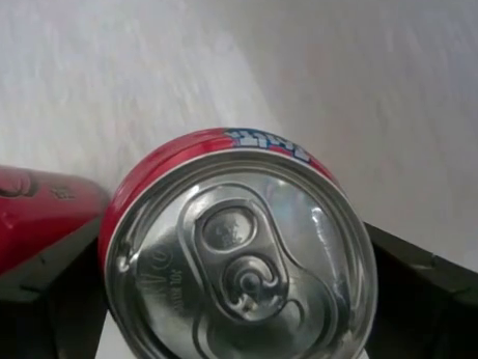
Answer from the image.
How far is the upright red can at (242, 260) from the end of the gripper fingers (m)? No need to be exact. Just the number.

0.04

